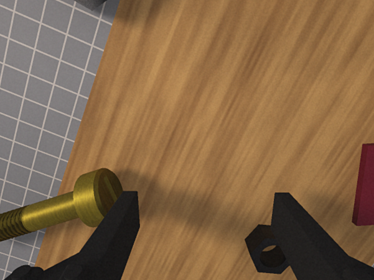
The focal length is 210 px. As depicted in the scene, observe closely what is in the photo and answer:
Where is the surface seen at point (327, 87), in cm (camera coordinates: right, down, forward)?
(7.9, -3.0, 11.8)

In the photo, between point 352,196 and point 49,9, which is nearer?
point 49,9

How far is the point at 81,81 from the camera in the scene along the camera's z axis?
0.121 m

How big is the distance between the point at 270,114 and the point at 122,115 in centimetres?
8.6

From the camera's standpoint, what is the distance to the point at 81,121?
0.413 ft

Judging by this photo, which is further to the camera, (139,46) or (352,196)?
(352,196)

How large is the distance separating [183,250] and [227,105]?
103mm

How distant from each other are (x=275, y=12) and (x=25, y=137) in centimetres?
15.9

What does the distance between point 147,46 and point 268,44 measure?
6.5 centimetres

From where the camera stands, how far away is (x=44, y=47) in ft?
0.384

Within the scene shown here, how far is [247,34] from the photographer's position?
112mm

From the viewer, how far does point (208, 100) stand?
0.398ft

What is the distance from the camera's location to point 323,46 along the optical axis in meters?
0.113

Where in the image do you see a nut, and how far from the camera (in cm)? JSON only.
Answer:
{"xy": [269, 257], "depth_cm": 14.1}

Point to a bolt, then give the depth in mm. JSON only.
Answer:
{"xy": [61, 208], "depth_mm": 116}

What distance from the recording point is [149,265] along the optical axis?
0.152 m

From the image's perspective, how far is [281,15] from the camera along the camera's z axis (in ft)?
0.360

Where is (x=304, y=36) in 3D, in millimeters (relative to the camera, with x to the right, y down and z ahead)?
(63, -55, 112)
